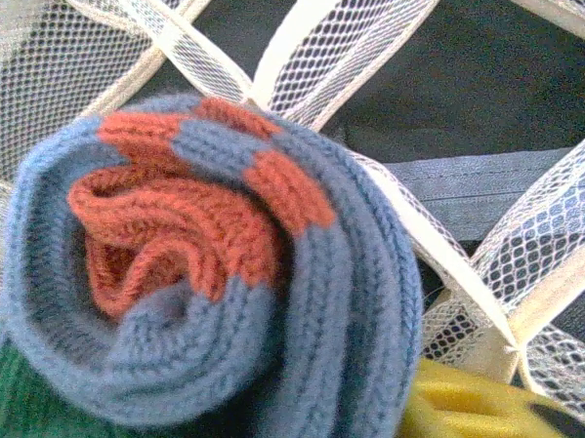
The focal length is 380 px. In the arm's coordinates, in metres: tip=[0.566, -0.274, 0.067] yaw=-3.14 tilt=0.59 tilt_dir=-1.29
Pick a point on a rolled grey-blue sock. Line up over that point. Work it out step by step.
Rolled grey-blue sock: at (204, 289)
Where the gripper would land: (283, 368)
Error right in the picture ≈ -0.003 m
Error up in the picture ≈ 0.021 m
Picture right, in the arm's axes = (cos(yaw), sin(yaw)) = (cos(-3.14), sin(-3.14)) = (-1.000, -0.002)
Picture up, in the arm's axes = (-sin(yaw), cos(yaw)) = (0.002, -1.000)
Move = error right × picture right + error up × picture up = -0.003 × (-1.000, -0.002) + 0.021 × (0.002, -1.000) = (0.003, -0.021) m
Goal = tip + move = (0.566, -0.274) + (0.003, -0.021) = (0.569, -0.295) m
Distance to move = √(0.003² + (-0.021)²) = 0.021 m
Lined up before the move (within 0.02 m)? 0.021 ≥ 0.02, so no
